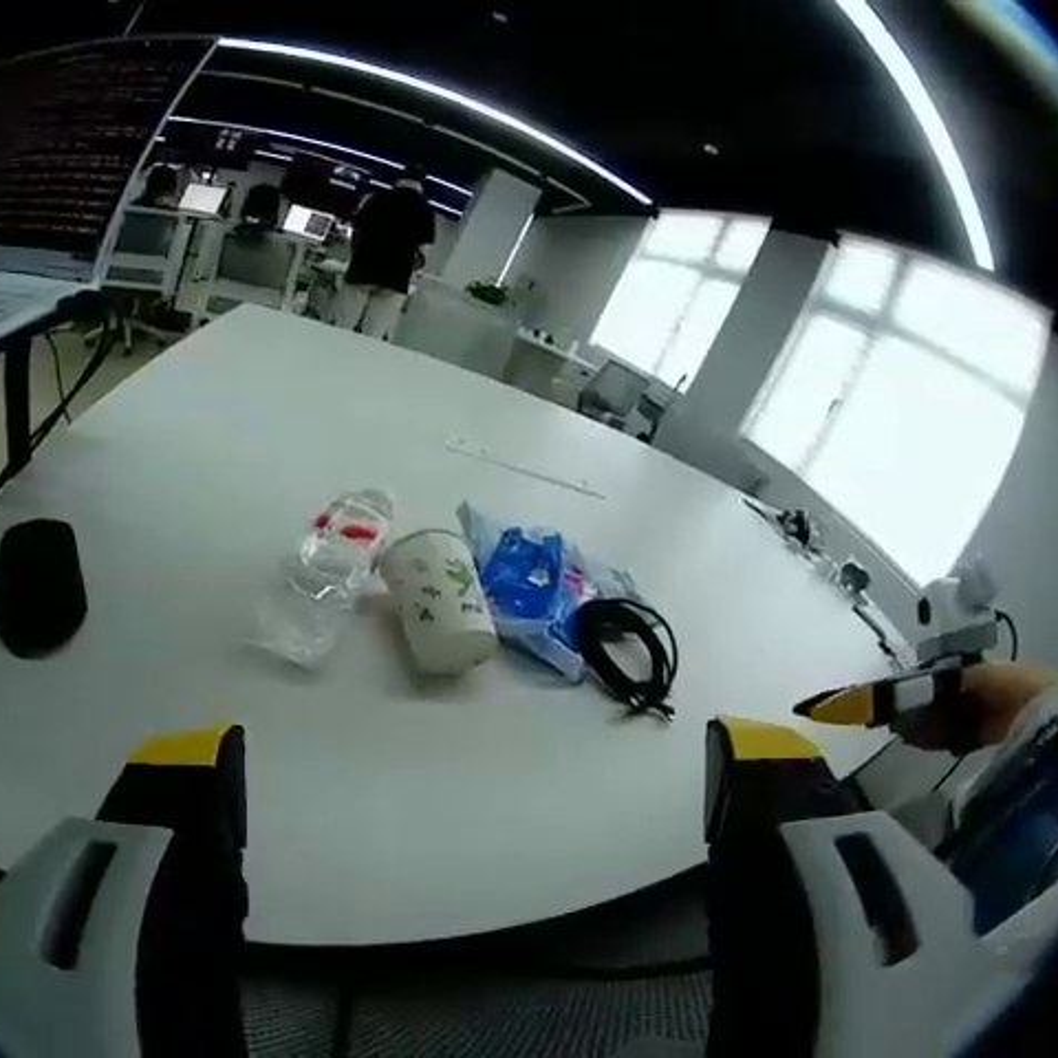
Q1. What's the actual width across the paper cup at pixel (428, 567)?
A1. About 5.3 cm

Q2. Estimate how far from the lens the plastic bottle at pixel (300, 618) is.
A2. About 26.2 cm

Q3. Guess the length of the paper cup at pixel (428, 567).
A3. About 9.6 cm

